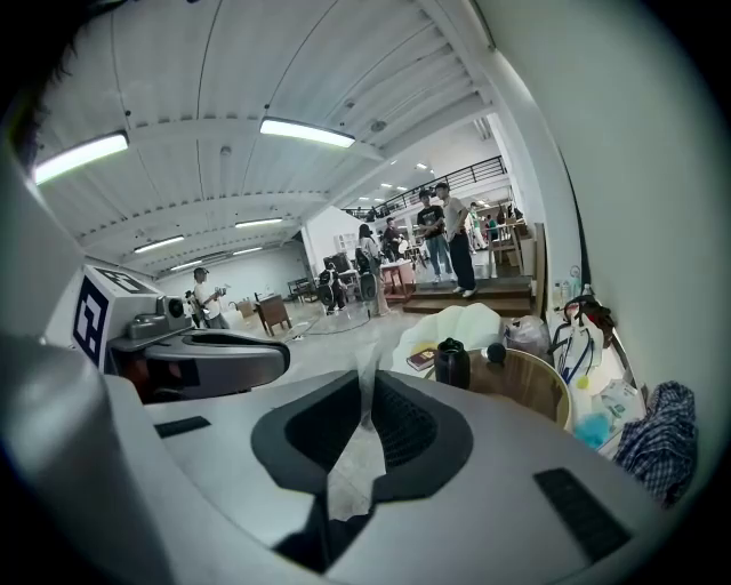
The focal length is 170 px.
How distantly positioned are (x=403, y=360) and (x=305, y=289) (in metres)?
4.950

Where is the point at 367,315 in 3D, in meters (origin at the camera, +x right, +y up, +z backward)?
(0.005, -0.524, -3.150)

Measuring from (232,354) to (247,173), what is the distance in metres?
3.482

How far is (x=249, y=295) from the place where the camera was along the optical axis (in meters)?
5.087

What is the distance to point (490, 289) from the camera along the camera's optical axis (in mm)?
2118

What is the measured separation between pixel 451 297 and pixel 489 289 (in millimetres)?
574

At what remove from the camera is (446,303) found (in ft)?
8.089

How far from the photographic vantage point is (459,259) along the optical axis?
2246mm

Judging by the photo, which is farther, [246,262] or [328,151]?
[246,262]

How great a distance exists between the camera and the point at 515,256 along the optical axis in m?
2.370

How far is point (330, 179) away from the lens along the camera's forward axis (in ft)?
11.536

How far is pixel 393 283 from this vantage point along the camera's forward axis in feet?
10.543

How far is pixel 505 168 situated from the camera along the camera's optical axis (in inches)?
183.09

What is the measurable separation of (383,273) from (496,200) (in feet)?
19.938

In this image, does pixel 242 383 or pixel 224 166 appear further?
pixel 224 166

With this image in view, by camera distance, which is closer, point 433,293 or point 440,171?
point 433,293

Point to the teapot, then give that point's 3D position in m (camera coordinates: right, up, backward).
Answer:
[451,363], at (0.290, -0.262, -0.530)

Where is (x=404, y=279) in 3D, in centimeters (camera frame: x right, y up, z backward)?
(69.8, 14.9, -313.6)
